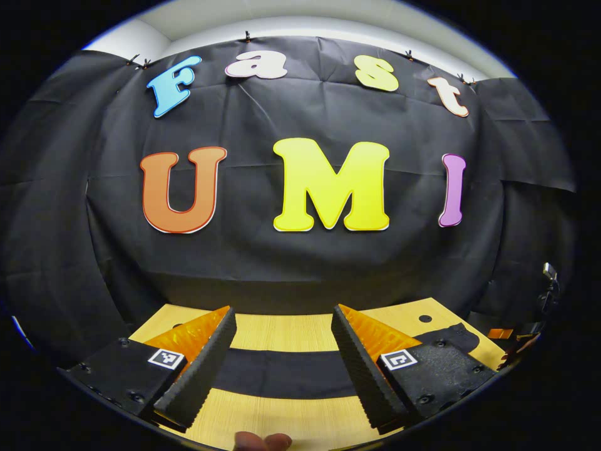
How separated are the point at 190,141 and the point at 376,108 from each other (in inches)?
24.26

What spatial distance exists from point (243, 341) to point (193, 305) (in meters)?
0.267

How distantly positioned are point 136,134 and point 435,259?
1.249 m

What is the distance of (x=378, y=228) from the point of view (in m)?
0.568

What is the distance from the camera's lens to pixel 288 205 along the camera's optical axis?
0.545 metres

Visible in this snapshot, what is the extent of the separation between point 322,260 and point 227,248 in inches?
11.03

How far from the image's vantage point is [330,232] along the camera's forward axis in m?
0.563

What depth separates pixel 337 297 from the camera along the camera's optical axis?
2.019 ft

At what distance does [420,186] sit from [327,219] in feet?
1.114

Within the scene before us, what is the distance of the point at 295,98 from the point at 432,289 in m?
0.948

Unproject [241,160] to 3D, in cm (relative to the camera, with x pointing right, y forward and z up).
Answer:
(-16.7, 53.4, 21.4)

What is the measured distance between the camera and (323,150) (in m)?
0.531

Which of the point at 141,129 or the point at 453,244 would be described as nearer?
the point at 141,129

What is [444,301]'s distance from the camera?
676mm

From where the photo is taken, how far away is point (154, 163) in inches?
20.07

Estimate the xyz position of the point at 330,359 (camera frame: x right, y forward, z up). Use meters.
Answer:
(0.081, 0.391, -0.376)

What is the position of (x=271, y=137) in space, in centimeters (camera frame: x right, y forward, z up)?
(-8.1, 52.4, 28.9)

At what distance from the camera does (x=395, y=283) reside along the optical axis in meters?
0.628

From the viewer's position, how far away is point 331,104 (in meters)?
0.515
